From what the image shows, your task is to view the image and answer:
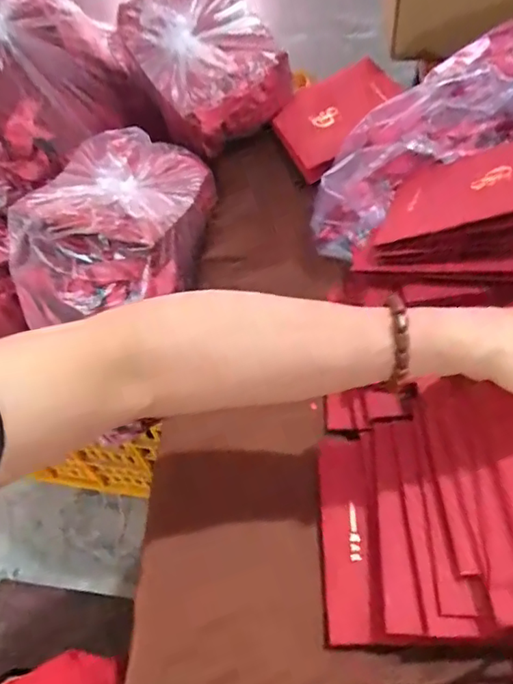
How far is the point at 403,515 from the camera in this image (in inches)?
14.25

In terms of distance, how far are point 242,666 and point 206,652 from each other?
2.6cm

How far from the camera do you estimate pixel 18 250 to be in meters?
0.495

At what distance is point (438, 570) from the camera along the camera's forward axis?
33.6 cm

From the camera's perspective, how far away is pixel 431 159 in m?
0.535

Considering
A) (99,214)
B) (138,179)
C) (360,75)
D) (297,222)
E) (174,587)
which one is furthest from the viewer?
(297,222)

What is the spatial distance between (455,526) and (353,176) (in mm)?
344

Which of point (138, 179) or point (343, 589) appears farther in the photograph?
point (138, 179)

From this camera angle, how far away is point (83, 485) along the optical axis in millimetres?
977

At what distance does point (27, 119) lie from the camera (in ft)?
1.858

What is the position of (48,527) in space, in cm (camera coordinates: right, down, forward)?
(-36.5, 32.6, 95.5)

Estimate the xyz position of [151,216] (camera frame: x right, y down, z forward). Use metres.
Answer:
(-0.092, -0.111, 0.485)

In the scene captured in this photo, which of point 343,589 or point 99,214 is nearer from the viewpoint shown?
point 343,589

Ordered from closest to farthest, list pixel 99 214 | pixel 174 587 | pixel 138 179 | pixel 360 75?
pixel 174 587 < pixel 99 214 < pixel 138 179 < pixel 360 75

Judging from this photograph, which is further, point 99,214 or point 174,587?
point 99,214

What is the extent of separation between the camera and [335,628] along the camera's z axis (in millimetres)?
360

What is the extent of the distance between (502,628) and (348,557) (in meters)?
0.105

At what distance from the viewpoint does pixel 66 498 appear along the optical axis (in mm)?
971

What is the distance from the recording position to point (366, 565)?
0.375 m

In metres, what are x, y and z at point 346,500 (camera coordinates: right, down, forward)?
(0.066, 0.116, 0.398)

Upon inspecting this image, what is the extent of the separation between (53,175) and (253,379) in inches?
15.36

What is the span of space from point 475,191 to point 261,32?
1.090 feet

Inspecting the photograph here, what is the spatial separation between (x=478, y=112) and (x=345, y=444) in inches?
13.63
